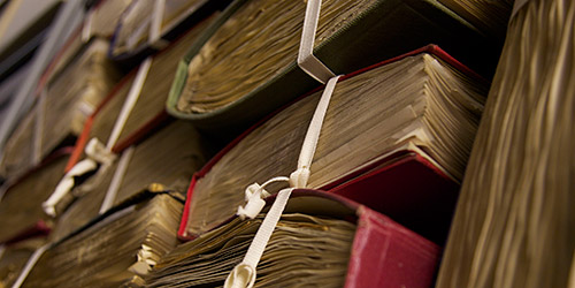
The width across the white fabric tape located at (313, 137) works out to 0.4 in.
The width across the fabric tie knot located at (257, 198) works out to 0.8 in.
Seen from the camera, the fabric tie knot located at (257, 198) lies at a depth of 27.5 in.
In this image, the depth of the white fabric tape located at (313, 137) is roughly 29.0 in.
